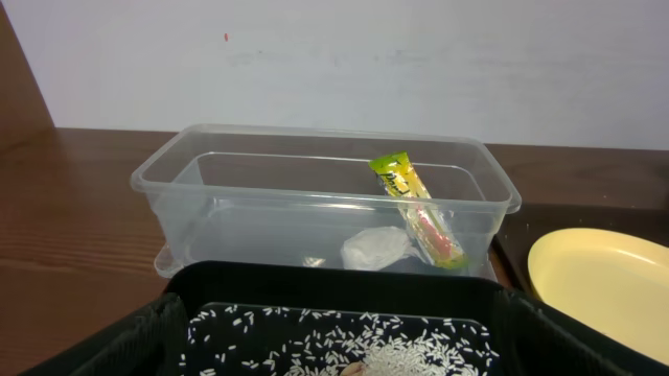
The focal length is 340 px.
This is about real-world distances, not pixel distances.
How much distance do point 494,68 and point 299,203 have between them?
17.34 inches

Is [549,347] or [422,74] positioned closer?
[549,347]

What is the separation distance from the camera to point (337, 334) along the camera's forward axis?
0.27m

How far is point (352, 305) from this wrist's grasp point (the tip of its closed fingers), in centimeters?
19.9

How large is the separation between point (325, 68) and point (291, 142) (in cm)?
22.7

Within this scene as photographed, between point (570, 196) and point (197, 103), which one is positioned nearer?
point (570, 196)

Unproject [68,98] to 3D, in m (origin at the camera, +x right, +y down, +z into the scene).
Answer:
(-0.486, -0.163, 0.608)

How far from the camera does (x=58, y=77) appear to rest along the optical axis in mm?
589

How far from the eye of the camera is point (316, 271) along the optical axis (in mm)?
274

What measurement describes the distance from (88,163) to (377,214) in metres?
0.48

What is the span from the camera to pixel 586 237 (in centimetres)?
35.5

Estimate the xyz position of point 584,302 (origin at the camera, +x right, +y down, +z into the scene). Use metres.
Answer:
(0.221, 0.101, 0.299)

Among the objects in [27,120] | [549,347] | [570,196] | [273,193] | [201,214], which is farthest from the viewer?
[27,120]

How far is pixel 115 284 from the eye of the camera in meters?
0.31

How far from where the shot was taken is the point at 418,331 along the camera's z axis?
10.62 inches

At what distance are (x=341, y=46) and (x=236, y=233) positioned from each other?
1.196ft

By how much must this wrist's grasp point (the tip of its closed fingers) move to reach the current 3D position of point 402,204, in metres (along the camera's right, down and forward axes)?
(0.052, -0.022, 0.170)

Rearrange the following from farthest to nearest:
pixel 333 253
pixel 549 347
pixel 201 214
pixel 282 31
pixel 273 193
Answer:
pixel 282 31 > pixel 333 253 > pixel 201 214 > pixel 273 193 > pixel 549 347

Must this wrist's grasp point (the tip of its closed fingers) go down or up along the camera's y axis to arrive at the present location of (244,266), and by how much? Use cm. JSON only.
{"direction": "down", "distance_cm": 3.0}

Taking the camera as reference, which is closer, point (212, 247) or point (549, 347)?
point (549, 347)

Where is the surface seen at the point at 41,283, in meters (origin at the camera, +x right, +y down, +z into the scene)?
(-0.276, 0.089, 0.313)

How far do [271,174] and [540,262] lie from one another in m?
0.30

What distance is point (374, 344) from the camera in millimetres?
260

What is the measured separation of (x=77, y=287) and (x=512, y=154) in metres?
0.62

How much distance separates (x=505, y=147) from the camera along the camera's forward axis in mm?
593

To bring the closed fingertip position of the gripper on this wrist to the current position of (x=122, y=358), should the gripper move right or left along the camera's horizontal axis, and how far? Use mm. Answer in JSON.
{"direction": "left", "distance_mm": 44}

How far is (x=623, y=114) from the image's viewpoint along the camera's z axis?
56.9 cm
